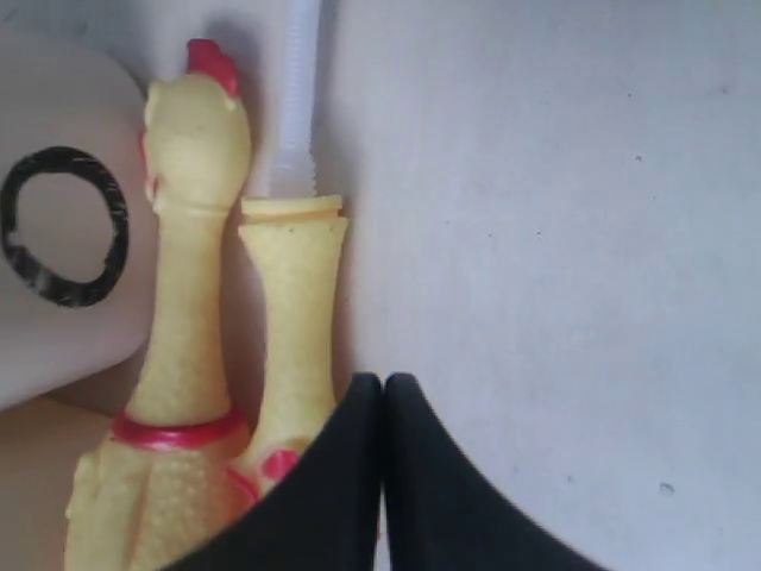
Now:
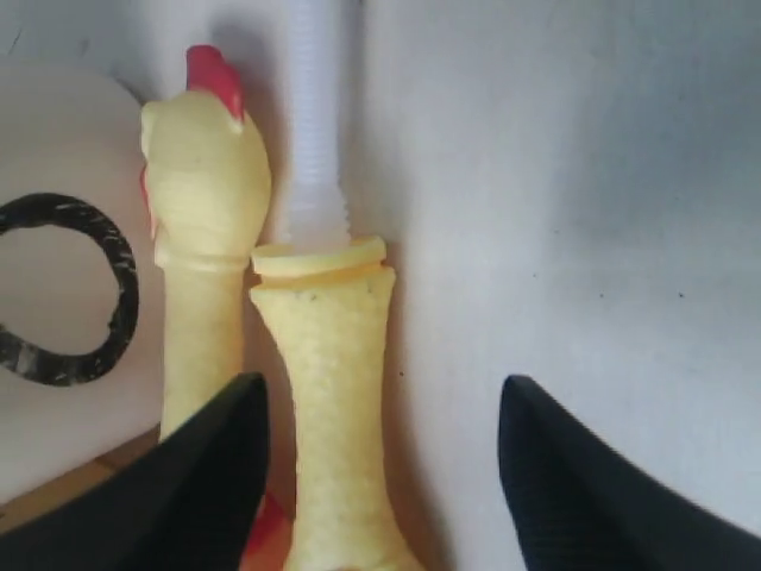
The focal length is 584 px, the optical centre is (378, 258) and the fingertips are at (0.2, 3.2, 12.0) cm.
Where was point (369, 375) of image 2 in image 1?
[325, 291]
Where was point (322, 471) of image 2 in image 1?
[287, 361]
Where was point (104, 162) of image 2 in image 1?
[108, 127]
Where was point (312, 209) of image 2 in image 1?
[289, 169]
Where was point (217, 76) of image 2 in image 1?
[215, 64]
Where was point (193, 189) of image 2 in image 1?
[192, 151]
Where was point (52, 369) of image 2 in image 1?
[61, 291]
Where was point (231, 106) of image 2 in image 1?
[228, 88]
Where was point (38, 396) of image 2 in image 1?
[49, 312]
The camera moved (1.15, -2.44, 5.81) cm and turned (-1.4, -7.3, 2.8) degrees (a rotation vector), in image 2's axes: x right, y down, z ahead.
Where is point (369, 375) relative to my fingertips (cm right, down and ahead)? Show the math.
Same point in image 1: (325, 291)
Lens distortion: small
Corrected for the turn = (325, 291) rotated by (1.4, 7.3, -2.8) degrees = (401, 277)
Disparity in y = 277 - 375 = -98 px
Pixels from centre = 277 - 258 = 19 px
Depth = (focal length · move down - pixels from centre · move ahead) / disparity = (584 · (-2.44) - 19 · 5.81) / (-98) = (-1424.96 - 110.39) / (-98) = -1535.35 / (-98) = 15.7 cm
Right of the camera = (x - centre x) · depth / focal length = (369 - 378) · 15.7 / 584 = -0.2 cm
Down from the camera = (y - centre y) · depth / focal length = (375 - 258) · 15.7 / 584 = 3.1 cm
Offset = (right, down, depth) - fingertips = (-0.2, 3.1, 15.7) - (0.2, 3.2, 12.0) = (-0.4, -0.1, 3.7) cm
Between the fingers? no
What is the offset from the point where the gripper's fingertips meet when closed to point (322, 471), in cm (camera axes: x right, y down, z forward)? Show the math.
Same point in image 1: (287, 361)
Lens distortion: small
Corrected for the turn = (287, 361) rotated by (1.4, 7.3, -2.8) degrees = (367, 348)
Disparity in y = 348 - 471 = -123 px
Pixels from centre = 348 - 258 = 90 px
Depth = (focal length · move down - pixels from centre · move ahead) / disparity = (584 · (-2.44) - 90 · 5.81) / (-123) = (-1424.96 - 522.9) / (-123) = -1947.86 / (-123) = 15.8 cm
Right of the camera = (x - centre x) · depth / focal length = (322 - 378) · 15.8 / 584 = -1.5 cm
Down from the camera = (y - centre y) · depth / focal length = (471 - 258) · 15.8 / 584 = 5.8 cm
Offset = (right, down, depth) - fingertips = (-1.5, 5.8, 15.8) - (0.2, 3.2, 12.0) = (-1.7, 2.6, 3.8) cm
Between the fingers? no
